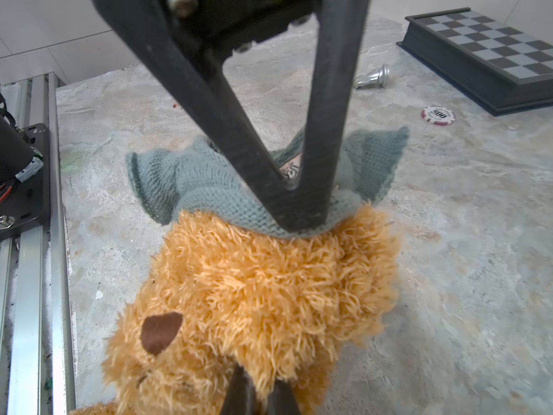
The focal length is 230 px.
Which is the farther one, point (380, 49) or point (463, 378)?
point (380, 49)

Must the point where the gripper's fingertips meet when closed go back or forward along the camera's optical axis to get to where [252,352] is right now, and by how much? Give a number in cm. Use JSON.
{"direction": "back", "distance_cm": 2.3}

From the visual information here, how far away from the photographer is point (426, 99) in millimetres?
385

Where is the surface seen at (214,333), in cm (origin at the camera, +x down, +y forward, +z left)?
(4.0, 7.4, 2.1)

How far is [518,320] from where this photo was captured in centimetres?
19.5

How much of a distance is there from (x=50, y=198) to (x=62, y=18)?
1.289ft

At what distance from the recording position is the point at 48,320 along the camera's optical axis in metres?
0.181

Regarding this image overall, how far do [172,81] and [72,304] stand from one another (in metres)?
0.232

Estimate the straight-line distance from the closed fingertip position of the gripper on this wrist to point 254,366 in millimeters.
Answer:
28

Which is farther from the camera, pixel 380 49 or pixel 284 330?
pixel 380 49

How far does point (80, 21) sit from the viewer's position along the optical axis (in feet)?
1.466

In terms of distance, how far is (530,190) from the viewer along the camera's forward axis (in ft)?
0.906

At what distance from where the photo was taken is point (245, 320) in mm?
72

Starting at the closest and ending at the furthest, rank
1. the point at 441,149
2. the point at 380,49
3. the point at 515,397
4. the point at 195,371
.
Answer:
the point at 195,371 < the point at 515,397 < the point at 441,149 < the point at 380,49

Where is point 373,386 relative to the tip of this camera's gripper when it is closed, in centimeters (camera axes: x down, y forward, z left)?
(6.1, 7.3, -7.7)

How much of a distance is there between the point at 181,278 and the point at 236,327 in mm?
32

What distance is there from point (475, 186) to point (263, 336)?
307 mm

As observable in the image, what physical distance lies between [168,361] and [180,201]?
65 millimetres

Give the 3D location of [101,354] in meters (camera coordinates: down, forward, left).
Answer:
(0.109, 0.166, 0.140)

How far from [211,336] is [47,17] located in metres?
0.651

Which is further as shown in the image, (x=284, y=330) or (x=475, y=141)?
(x=475, y=141)

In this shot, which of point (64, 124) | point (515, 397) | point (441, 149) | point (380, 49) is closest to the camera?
point (515, 397)

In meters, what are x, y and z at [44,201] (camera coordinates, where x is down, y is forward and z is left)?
(-0.007, 0.244, 0.268)

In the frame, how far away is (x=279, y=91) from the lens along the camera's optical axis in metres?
0.406

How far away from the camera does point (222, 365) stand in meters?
0.073

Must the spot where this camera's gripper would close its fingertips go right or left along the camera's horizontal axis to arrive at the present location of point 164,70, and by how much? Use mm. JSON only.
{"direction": "left", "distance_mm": 18}

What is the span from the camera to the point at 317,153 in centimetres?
6.8
